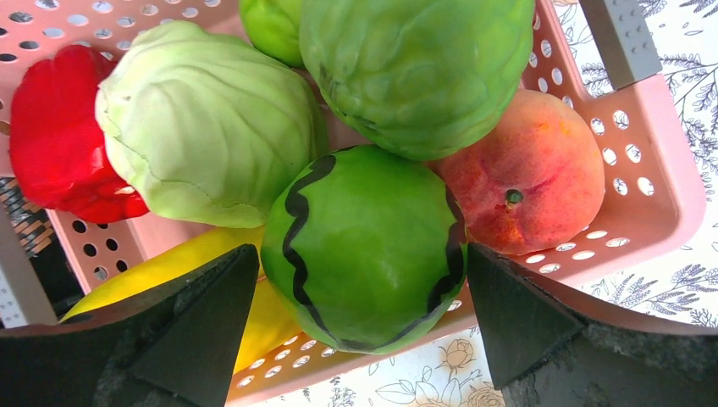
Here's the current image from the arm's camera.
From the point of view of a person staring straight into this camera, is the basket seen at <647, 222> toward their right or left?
left
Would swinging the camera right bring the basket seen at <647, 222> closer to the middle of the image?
yes
